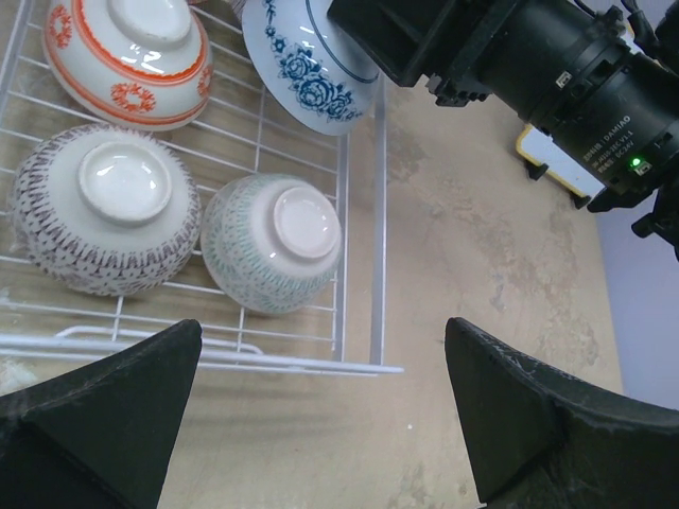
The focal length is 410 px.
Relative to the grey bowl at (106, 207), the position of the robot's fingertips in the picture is lower.
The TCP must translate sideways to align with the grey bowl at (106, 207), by 12.0 centimetres to the left.
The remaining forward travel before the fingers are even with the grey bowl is 8.8 centimetres.
